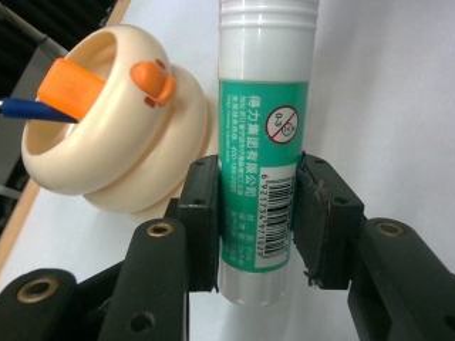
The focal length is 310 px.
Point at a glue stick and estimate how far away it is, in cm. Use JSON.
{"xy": [266, 26], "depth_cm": 7.6}
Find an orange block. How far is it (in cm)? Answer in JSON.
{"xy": [68, 90], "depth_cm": 16.7}
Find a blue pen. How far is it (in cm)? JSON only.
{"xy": [17, 108], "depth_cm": 17.3}
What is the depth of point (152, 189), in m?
0.17
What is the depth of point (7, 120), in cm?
150.6
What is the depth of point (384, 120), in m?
0.17
